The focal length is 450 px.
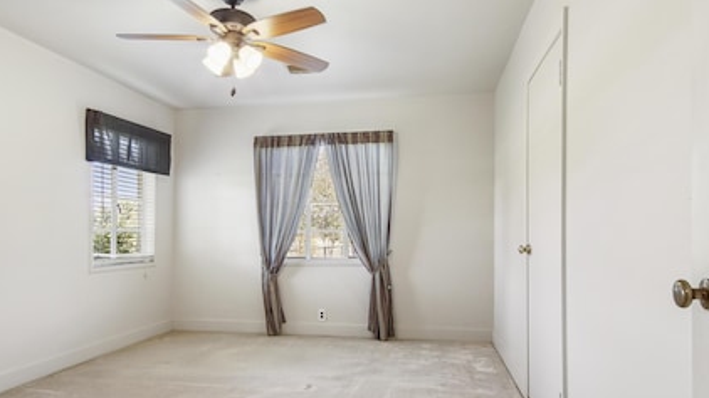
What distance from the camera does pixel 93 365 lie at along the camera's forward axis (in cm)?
359

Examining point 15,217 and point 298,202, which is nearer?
point 15,217

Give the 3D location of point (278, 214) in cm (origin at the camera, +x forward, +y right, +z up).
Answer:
(482, -83, -17)

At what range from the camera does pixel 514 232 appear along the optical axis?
3.38 metres

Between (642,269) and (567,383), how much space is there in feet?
3.09

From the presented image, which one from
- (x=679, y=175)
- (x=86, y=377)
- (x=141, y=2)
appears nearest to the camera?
(x=679, y=175)

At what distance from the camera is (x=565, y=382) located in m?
2.06

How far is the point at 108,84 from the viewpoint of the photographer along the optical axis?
13.5 ft

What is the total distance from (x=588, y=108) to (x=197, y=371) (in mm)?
3214

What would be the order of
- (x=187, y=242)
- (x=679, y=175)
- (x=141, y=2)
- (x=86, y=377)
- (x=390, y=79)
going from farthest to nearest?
(x=187, y=242)
(x=390, y=79)
(x=86, y=377)
(x=141, y=2)
(x=679, y=175)

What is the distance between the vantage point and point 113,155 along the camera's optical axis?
13.3 feet

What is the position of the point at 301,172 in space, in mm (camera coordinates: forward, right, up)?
(4804, -568, 276)

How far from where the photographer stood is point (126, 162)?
166 inches

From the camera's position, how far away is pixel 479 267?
455 cm

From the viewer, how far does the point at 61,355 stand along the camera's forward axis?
11.3 ft

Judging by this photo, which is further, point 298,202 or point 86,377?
point 298,202

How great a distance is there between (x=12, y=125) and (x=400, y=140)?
332 centimetres

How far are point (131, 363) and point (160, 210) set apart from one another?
1.74 m

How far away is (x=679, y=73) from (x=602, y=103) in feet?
1.72

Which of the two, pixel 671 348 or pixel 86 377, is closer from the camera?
pixel 671 348

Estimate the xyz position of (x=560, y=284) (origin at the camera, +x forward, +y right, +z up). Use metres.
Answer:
(2.16, 0.98, -0.42)

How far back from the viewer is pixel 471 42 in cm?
343

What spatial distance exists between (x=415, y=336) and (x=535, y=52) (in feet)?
9.74
